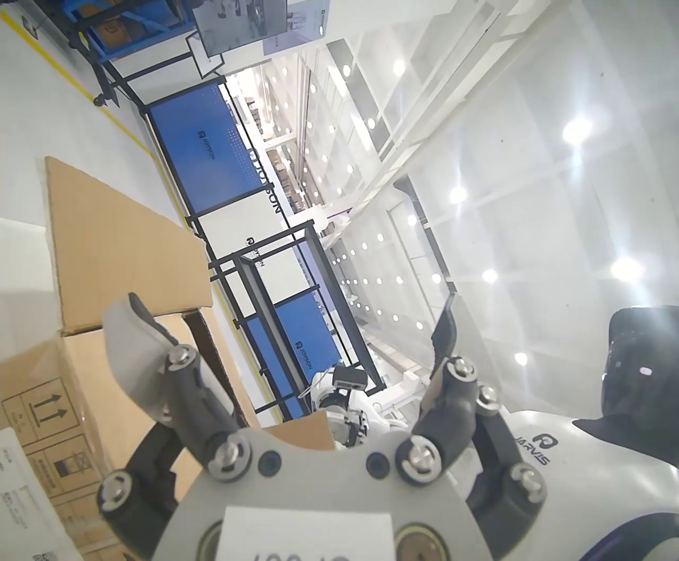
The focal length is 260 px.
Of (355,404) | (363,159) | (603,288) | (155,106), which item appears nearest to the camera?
(355,404)

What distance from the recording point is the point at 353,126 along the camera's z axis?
563.3 cm

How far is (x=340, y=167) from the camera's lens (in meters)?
6.389

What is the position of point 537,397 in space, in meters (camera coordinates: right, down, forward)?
(3.740, 1.976, 4.252)

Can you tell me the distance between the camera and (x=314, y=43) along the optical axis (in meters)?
3.092

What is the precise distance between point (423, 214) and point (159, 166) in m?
5.007

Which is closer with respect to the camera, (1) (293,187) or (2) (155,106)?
(2) (155,106)

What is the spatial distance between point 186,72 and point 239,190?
140.8cm

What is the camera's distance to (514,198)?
420.6cm

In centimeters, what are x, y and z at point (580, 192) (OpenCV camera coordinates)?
(380.3, -137.2, 351.0)

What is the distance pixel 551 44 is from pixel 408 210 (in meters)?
3.448

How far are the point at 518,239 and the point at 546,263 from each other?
1.920ft

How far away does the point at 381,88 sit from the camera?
16.039ft

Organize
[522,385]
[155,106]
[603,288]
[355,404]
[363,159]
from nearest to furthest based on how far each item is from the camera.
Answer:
[355,404]
[155,106]
[603,288]
[522,385]
[363,159]

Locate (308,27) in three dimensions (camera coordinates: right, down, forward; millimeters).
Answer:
(-182, -3003, 2797)

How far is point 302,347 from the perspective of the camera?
10.402 feet

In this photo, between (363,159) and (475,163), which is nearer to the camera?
(475,163)

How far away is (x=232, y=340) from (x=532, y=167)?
17.046 ft

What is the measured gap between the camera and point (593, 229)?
3.494 metres

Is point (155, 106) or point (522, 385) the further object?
point (522, 385)

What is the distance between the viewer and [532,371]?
169.70 inches

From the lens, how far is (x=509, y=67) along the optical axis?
12.340 ft

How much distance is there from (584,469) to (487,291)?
16.837ft
